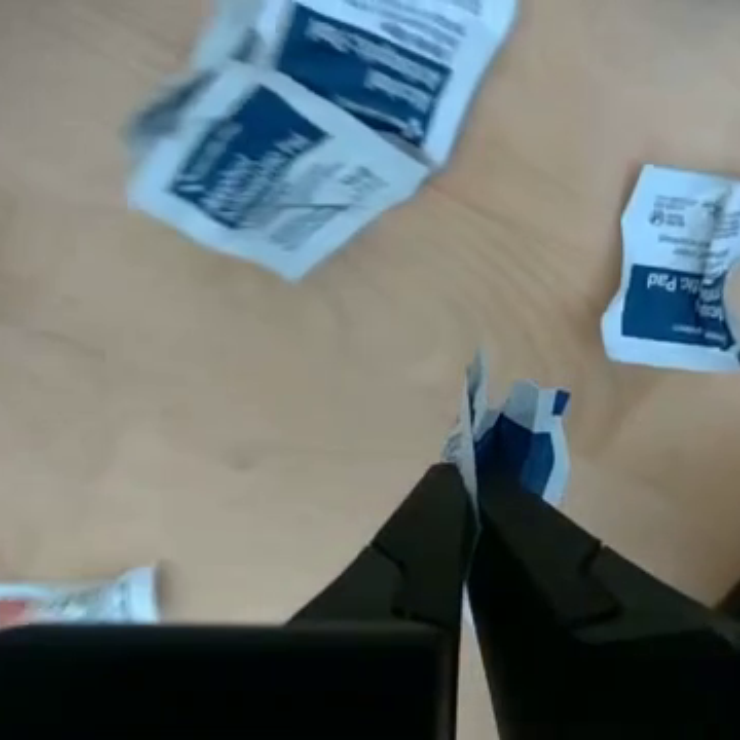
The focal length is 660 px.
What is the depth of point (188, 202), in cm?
15.1
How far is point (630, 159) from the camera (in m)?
0.159
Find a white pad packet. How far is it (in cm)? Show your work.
Position in the image: (683, 268)
Endpoints: (675, 369), (699, 173)
Size in pixels = √((699 - 675)² + (369 - 173)²) = 197 px
True size ≈ 4.9 cm
Distance from the camera = focal length × true size / size in pixels = 660 × 4.9 / 197 = 16.4 cm
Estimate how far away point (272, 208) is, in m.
0.154
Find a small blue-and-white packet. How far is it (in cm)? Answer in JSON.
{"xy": [514, 445], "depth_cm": 11.3}
